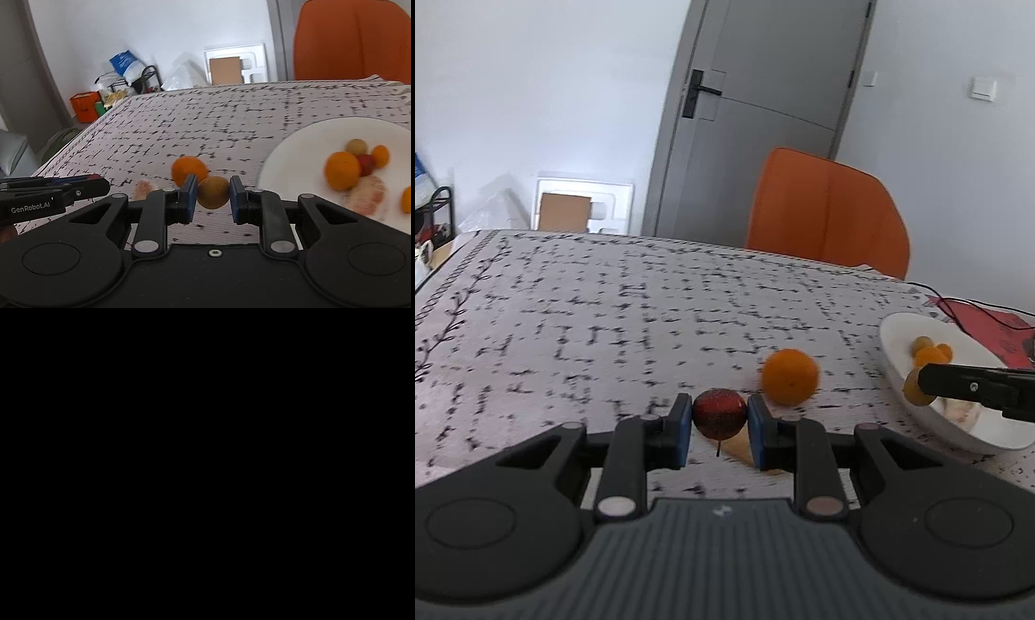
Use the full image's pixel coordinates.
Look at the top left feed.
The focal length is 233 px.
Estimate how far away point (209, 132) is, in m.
0.358
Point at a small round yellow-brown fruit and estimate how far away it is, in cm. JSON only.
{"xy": [213, 192], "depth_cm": 12.5}
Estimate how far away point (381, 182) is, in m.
0.176
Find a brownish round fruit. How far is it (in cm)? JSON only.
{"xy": [356, 147], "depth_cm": 22.1}
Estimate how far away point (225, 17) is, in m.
1.574
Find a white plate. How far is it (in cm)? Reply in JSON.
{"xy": [295, 155], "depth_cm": 23.9}
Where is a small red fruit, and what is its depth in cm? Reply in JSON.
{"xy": [366, 164], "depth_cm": 19.9}
